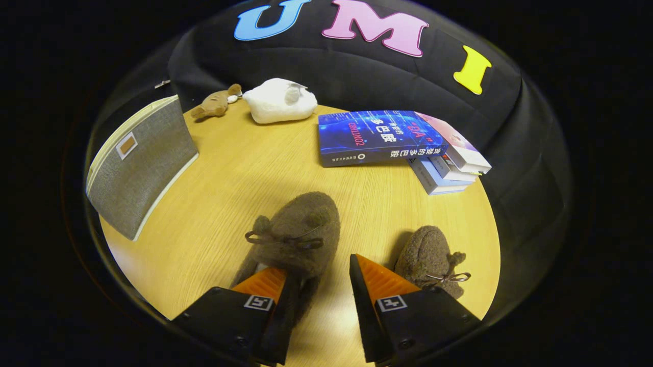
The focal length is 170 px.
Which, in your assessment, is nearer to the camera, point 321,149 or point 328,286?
point 328,286

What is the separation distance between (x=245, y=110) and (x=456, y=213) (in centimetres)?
67.4

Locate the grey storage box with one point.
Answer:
(137,168)

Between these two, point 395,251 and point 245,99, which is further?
point 245,99

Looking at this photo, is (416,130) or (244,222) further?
(416,130)

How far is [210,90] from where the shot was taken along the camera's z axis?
0.523 meters

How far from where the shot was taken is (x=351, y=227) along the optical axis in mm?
238

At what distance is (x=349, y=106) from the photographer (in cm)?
55.5

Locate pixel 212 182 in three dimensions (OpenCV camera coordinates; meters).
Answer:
(-0.212, -0.016, 0.247)

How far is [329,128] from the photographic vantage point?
0.330 metres

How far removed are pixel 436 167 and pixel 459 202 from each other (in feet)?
0.377

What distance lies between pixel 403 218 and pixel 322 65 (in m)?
0.597

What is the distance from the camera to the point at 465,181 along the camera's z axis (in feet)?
1.032

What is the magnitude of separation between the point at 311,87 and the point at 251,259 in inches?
24.81

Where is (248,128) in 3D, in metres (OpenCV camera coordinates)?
(-0.213, -0.184, 0.369)

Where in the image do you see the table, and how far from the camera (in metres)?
(229,168), 0.274 metres

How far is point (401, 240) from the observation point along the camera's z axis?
233 millimetres

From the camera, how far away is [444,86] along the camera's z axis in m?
0.395

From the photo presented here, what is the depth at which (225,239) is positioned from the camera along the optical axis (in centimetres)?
19.2
